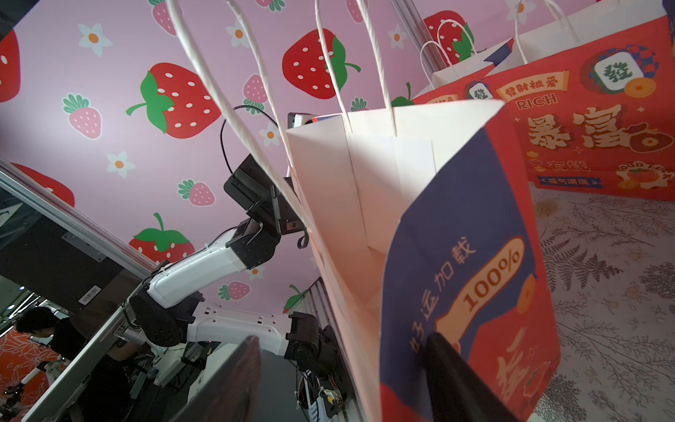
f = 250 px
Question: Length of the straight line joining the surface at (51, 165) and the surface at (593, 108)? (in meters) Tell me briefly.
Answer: Straight-line distance, the surface at (51, 165) to the surface at (593, 108): 1.10 m.

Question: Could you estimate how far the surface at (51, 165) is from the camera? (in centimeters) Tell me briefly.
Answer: Measured from the camera, the surface at (51, 165) is 62 cm away.

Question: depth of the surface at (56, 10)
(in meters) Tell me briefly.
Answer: In camera coordinates, the surface at (56, 10) has a depth of 0.55 m.

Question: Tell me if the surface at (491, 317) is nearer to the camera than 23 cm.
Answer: yep

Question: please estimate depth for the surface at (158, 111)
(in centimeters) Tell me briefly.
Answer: The distance from the camera to the surface at (158, 111) is 65 cm.

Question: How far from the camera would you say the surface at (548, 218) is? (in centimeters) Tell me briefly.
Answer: The camera sees the surface at (548, 218) at a depth of 48 cm.

